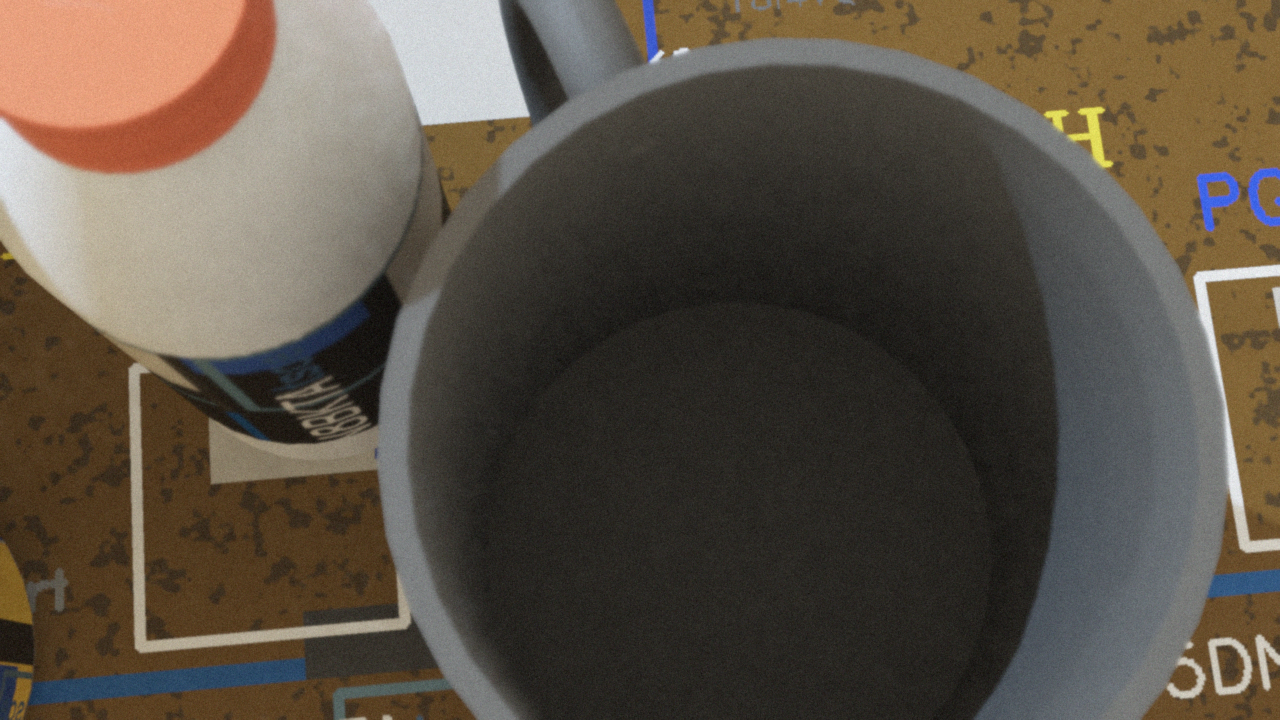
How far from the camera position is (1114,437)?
0.196m

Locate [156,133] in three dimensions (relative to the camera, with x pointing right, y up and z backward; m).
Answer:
(-0.046, 0.021, -0.158)

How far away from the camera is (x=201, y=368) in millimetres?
204

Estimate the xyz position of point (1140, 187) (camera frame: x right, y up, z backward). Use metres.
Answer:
(0.085, 0.029, -0.282)

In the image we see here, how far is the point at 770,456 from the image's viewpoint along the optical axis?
10.53 inches

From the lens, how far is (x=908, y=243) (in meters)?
0.223

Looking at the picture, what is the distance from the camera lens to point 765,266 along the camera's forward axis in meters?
0.252

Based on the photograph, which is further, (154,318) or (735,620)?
(735,620)

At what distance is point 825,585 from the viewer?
10.35 inches

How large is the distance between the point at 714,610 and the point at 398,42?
0.364ft

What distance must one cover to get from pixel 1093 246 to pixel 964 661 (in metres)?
0.098

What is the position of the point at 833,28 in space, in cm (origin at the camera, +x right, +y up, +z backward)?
(3.3, 5.7, -28.8)

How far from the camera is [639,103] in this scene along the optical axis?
179 millimetres

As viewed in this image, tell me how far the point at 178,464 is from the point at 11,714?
0.046 m

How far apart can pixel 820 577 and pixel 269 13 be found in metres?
0.136

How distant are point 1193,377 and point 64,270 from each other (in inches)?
4.76

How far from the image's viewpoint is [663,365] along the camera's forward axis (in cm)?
27.1

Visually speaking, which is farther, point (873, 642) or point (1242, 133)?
point (1242, 133)

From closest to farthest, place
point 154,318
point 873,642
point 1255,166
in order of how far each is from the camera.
point 154,318, point 873,642, point 1255,166

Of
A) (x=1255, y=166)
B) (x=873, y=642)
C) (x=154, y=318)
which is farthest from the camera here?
(x=1255, y=166)

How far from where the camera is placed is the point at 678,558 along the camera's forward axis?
0.264 meters

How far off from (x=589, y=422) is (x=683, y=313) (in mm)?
24
